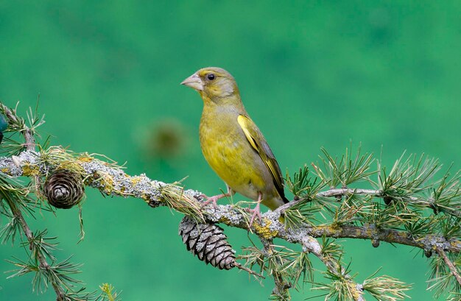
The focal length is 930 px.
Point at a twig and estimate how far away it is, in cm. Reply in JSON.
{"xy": [331, 194], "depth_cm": 62.1}
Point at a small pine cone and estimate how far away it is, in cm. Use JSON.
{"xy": [208, 243], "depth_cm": 59.7}
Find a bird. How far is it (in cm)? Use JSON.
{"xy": [236, 142], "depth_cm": 74.3}
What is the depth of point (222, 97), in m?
0.78
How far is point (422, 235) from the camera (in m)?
0.61
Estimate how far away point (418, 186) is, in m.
0.61
